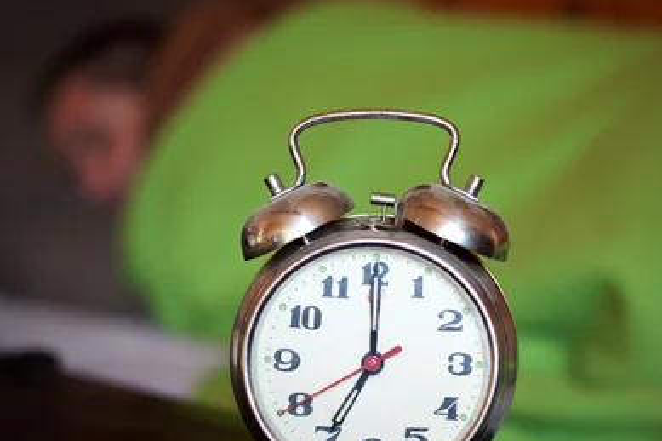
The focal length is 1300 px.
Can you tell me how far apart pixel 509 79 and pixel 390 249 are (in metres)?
0.83

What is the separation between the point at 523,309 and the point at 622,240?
111 mm

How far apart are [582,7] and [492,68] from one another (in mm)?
509

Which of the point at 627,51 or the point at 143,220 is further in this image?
the point at 143,220

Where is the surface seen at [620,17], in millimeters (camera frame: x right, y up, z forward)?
(441, 309, 1963)

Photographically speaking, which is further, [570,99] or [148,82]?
[148,82]

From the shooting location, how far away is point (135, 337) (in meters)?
1.61

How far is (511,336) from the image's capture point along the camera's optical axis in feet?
2.40

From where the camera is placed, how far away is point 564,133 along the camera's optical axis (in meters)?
1.40

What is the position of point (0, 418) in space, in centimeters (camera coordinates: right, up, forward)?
(-26, -15, 103)

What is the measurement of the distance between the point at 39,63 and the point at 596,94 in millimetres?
1011

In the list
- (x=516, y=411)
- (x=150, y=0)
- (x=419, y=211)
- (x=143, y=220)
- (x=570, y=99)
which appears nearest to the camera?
(x=419, y=211)

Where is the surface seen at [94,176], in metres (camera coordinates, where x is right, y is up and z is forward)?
(-0.35, 0.07, 1.94)

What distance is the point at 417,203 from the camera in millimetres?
721

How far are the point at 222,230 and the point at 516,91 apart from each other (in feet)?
1.26

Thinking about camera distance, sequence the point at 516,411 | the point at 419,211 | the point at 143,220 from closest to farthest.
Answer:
the point at 419,211 → the point at 516,411 → the point at 143,220

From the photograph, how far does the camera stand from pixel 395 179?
143 cm

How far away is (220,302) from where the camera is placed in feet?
4.99

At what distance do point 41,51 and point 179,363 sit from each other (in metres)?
0.84

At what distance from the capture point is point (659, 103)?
4.43ft

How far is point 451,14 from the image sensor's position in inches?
72.0

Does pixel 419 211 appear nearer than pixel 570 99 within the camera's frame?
Yes

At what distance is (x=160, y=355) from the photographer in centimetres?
149
